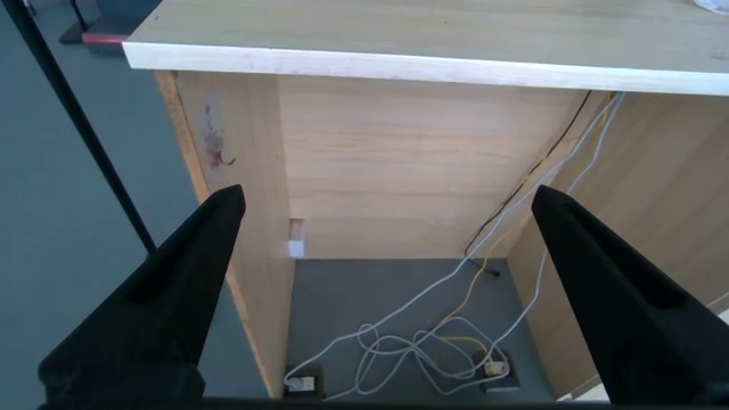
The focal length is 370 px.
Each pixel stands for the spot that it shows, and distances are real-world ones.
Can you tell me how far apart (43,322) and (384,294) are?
3.334 ft

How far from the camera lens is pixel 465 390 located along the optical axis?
3.388 ft

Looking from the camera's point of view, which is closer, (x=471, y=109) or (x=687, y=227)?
(x=687, y=227)

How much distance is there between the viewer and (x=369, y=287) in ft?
3.88

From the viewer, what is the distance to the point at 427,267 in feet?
4.07

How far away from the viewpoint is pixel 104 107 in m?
1.80

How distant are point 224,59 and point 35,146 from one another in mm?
1783

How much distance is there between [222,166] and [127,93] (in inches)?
73.26

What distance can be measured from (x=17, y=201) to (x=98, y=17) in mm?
1594

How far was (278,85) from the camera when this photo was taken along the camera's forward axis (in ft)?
2.54

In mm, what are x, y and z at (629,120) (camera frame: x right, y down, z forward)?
(561, -202, 787)

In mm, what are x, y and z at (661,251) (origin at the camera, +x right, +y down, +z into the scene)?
(574, 68, 722)

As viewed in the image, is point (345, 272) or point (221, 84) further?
point (345, 272)

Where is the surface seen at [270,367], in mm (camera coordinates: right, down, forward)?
(-193, 315, 780)

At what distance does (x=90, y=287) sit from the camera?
3.909 feet

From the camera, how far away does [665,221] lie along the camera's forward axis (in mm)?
714

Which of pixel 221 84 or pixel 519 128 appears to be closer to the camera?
pixel 221 84

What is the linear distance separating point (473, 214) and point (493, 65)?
0.88m

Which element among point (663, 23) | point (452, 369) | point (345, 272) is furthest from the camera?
point (345, 272)

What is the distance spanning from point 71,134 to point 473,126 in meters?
1.66

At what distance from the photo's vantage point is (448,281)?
121.4cm

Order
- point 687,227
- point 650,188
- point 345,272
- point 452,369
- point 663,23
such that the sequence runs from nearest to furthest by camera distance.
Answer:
point 663,23 < point 687,227 < point 650,188 < point 452,369 < point 345,272

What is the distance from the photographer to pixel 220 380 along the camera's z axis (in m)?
1.00
